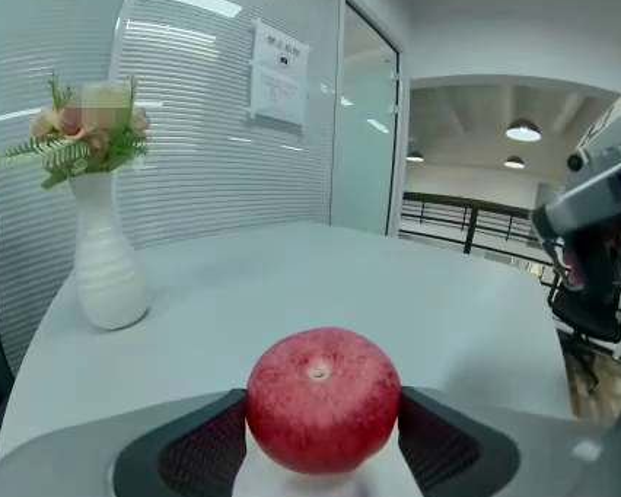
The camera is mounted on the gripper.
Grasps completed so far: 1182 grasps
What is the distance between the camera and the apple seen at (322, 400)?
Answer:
about 6.6 centimetres
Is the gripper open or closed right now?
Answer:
Closed around an object
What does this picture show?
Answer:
A gripper with dark fingers holds a red apple at a white table, with a white vase of flowers on the left and an office space behind.
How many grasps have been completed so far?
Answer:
So far, 1182 grasps have been completed.
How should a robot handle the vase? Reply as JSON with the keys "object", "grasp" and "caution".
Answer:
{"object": "white vase with flowers", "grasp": "hold it gently around the body and keep it upright", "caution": "avoid tipping it or crushing the flowers"}
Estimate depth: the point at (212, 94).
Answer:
about 76.8 centimetres
